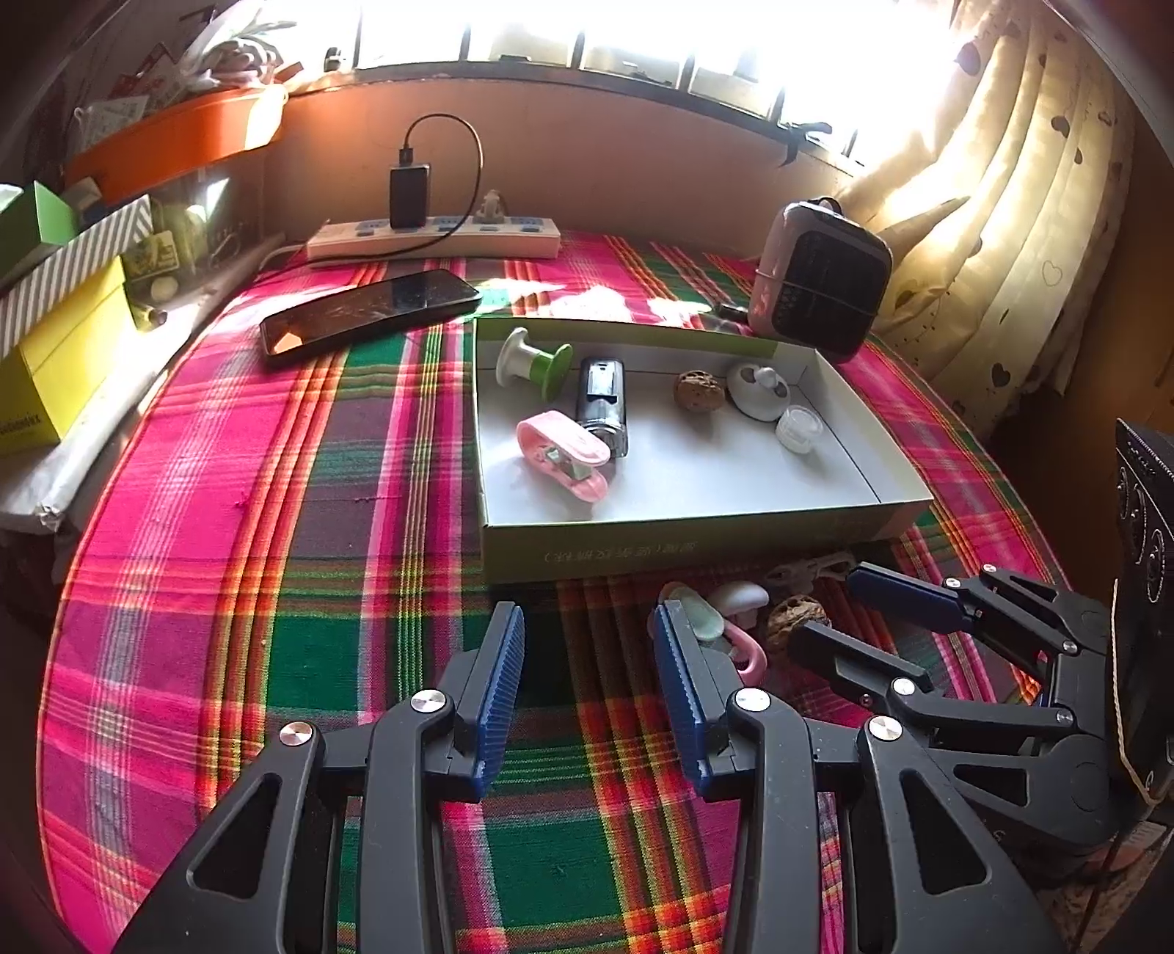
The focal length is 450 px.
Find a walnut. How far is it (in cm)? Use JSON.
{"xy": [699, 391], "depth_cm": 24.0}
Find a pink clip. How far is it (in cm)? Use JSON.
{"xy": [566, 456], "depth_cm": 19.6}
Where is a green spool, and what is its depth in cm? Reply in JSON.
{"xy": [540, 364], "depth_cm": 22.4}
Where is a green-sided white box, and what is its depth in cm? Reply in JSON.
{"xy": [698, 547], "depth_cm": 17.1}
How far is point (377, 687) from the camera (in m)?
0.13
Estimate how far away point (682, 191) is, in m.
0.49
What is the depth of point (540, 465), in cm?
20.2
